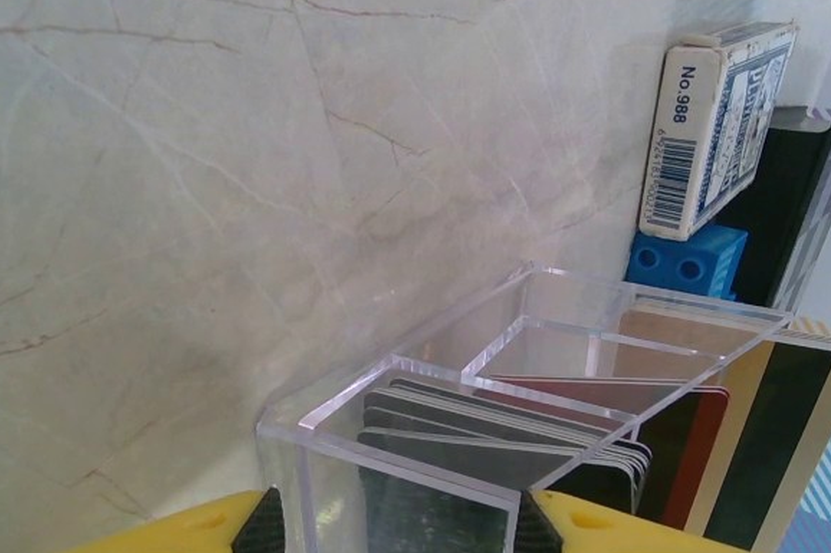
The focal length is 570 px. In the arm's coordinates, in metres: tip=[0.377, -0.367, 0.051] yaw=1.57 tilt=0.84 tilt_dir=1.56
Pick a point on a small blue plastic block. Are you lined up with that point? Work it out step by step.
Small blue plastic block: at (683, 265)
Going straight down, the gripper lands at: (354, 493)
Offset right in the picture ≈ 0.171 m
Offset up in the picture ≈ -0.008 m (measured parallel to the ground, though from here the point appears above the landing spot)
Picture right, in the arm's axes = (cos(yaw), sin(yaw)) = (cos(1.57), sin(1.57)) = (0.001, 1.000)
Picture up, in the arm's axes = (-sin(yaw), cos(yaw)) = (-1.000, 0.001)
Move = offset right × picture right + offset up × picture up = 0.171 × (0.001, 1.000) + (-0.008) × (-1.000, 0.001) = (0.008, 0.171) m
New position = tip + move = (0.377, -0.367) + (0.008, 0.171) = (0.385, -0.196) m
Distance to move = √(0.008² + 0.171²) = 0.171 m
Lined up (within 0.02 m)? 0.171 ≥ 0.02, so no
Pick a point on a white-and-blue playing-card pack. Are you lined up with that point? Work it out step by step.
White-and-blue playing-card pack: at (709, 127)
Going straight down, the gripper lands at: (354, 493)
Offset right in the picture ≈ 0.167 m
Offset up in the picture ≈ 0.043 m
Picture right, in the arm's axes = (cos(yaw), sin(yaw)) = (cos(1.57), sin(1.57)) = (0.001, 1.000)
Picture up, in the arm's axes = (-sin(yaw), cos(yaw)) = (-1.000, 0.001)
Move = offset right × picture right + offset up × picture up = 0.167 × (0.001, 1.000) + 0.043 × (-1.000, 0.001) = (-0.043, 0.167) m
New position = tip + move = (0.377, -0.367) + (-0.043, 0.167) = (0.334, -0.200) m
Distance to move = √((-0.043)² + 0.167²) = 0.172 m
Lined up (within 0.02 m)? 0.172 ≥ 0.02, so no
